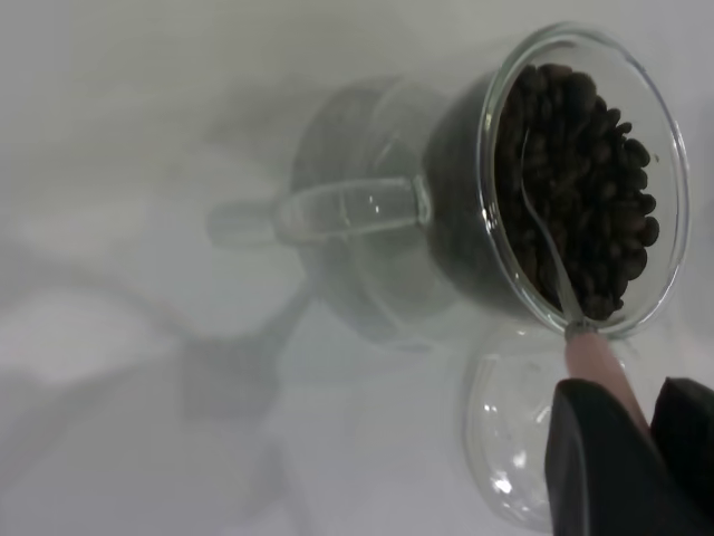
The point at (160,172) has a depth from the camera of 8 in.
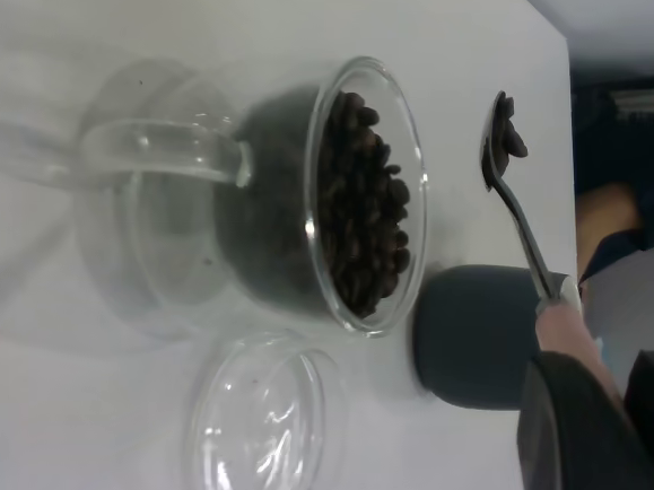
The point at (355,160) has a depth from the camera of 9 in.
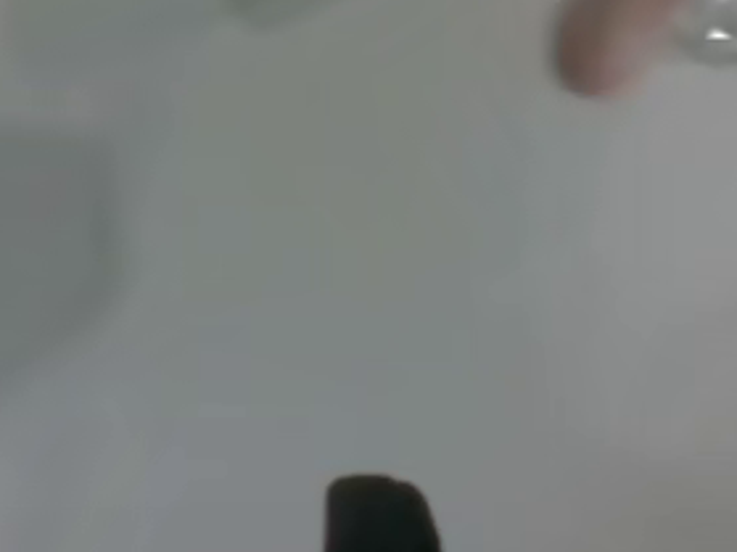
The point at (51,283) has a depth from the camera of 8 in.
